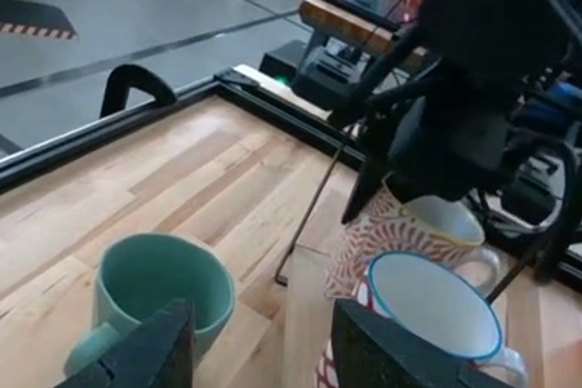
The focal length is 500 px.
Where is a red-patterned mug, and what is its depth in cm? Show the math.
Location: (428, 225)
Edge pixels: (341, 241), (484, 234)
Size in the image = √((484 − 341)² + (241 − 234)²) = 143 px
Physical size ≈ 9.8 cm
Distance = focal length × physical size / size in the image = 500 × 9.8 / 143 = 34.3 cm
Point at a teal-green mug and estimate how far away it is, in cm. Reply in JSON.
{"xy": [157, 270], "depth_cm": 35.8}
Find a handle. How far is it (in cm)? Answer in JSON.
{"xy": [507, 359], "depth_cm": 28.9}
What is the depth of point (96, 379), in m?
0.068
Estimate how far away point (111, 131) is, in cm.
60.0
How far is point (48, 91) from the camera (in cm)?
248.1
